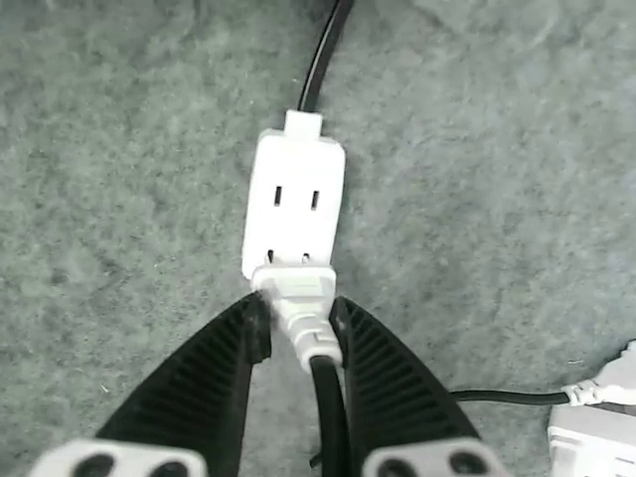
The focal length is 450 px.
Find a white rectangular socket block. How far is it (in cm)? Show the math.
Position in the image: (296, 184)
Edges: (249, 191), (340, 203)
Size in the image = sqrt((340 - 249)**2 + (203 - 191)**2) = 92 px
Physical size ~ 2.9 cm
Depth = focal length * physical size / size in the image = 450 * 2.9 / 92 = 14.2 cm
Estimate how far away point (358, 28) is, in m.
0.146
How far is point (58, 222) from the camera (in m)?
0.161
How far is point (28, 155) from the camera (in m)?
0.150
